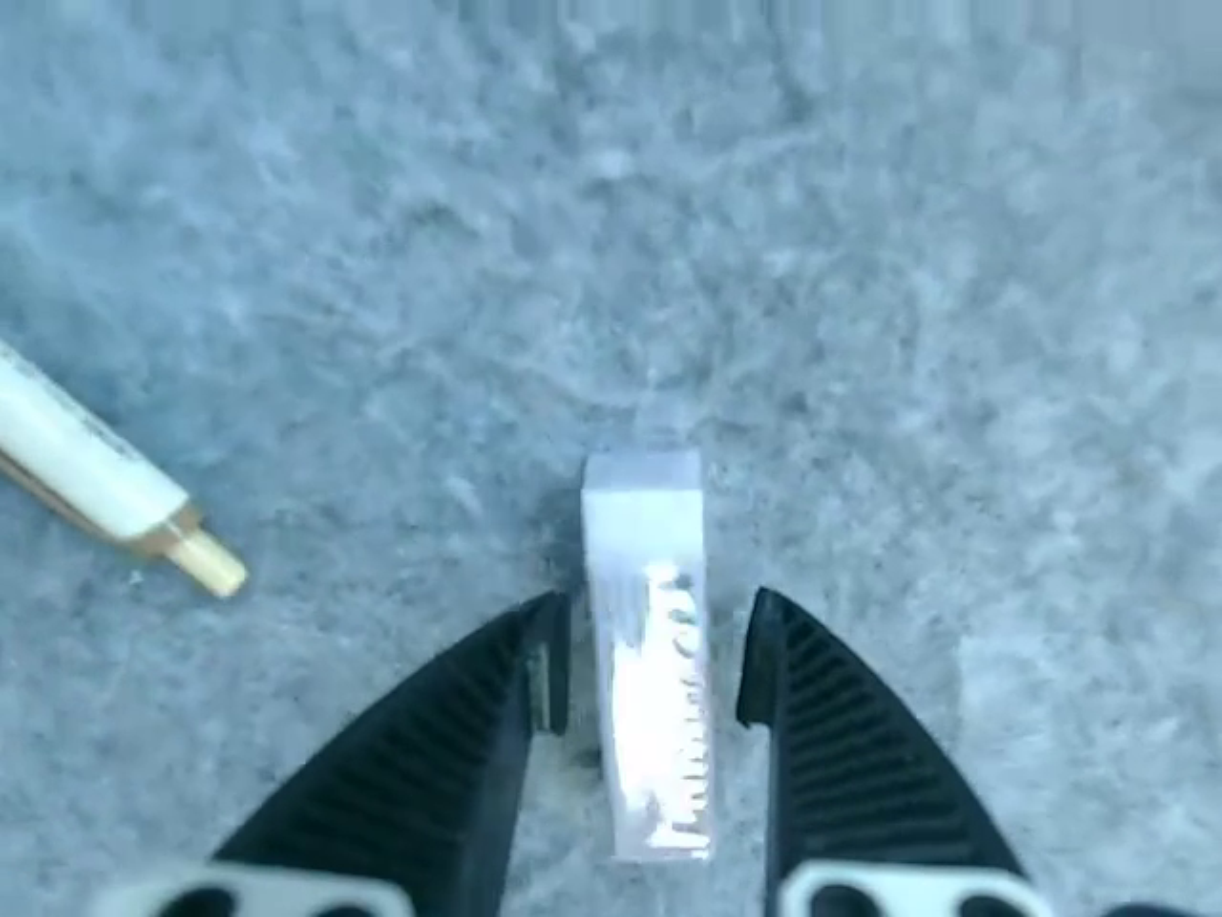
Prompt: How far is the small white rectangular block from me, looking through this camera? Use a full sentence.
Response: The small white rectangular block has a depth from the camera of 12.2 centimetres.

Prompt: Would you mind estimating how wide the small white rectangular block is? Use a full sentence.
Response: The breadth of the small white rectangular block is about 1.5 centimetres.

